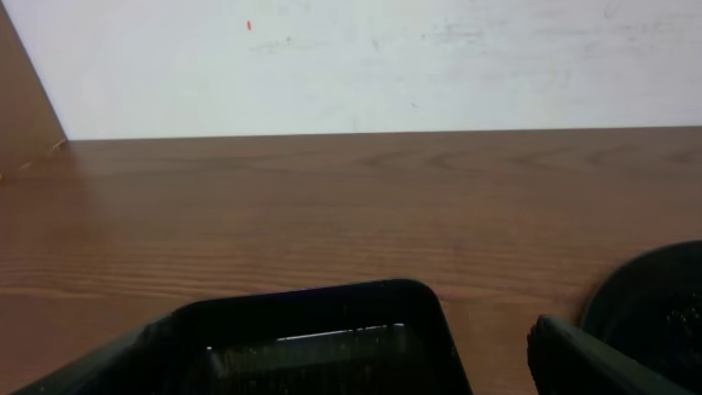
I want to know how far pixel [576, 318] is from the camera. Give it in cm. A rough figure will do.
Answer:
It's 30 centimeters away.
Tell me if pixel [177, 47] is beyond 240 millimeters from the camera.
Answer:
Yes.
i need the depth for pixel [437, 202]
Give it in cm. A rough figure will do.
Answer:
The depth is 45 centimeters.
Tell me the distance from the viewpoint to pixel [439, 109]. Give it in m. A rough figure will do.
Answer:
Roughly 0.60 meters from the viewpoint.
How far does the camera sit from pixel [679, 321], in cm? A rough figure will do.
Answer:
Roughly 28 centimeters from the viewpoint.
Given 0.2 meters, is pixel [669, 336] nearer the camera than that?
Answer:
No.
